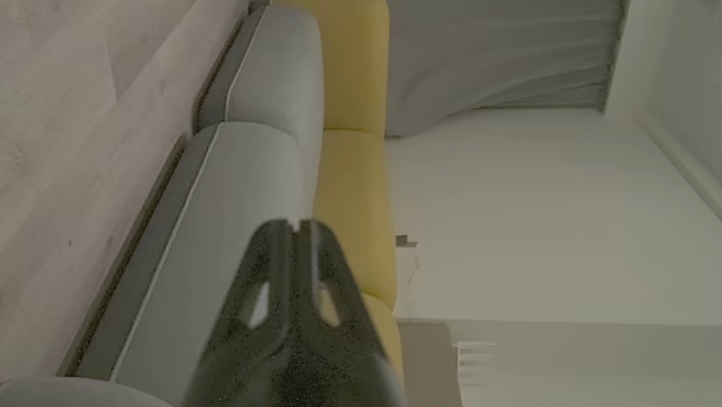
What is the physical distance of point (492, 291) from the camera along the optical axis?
268.5 cm

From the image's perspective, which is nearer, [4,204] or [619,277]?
[4,204]

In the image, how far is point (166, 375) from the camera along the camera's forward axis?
1.051 metres

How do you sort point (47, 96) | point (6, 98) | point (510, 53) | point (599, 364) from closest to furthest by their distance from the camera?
point (6, 98) → point (47, 96) → point (599, 364) → point (510, 53)

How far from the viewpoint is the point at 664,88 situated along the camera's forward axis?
4.012 m

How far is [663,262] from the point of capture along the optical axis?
291.7 centimetres

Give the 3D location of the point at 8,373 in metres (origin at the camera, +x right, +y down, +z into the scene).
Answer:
(-0.515, 0.249, 0.943)

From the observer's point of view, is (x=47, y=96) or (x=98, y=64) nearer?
(x=47, y=96)

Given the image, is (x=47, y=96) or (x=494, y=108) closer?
(x=47, y=96)

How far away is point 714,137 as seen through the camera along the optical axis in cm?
358.4

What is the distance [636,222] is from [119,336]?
2653 mm

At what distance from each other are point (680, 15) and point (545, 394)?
242.0 cm

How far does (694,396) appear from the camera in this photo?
2657 millimetres

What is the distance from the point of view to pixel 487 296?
2.654 metres

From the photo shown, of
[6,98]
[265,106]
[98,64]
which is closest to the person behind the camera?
[6,98]

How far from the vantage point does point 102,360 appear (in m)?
1.086

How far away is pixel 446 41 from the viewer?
12.197 ft

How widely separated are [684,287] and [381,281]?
4.393ft

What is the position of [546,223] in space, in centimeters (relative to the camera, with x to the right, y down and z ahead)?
(84.0, 8.6, 310.6)

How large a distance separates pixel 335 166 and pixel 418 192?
0.608 m

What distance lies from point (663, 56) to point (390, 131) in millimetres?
1661

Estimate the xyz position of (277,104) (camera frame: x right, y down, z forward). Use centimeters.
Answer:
(-25.1, -29.7, 195.0)

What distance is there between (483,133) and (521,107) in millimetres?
364
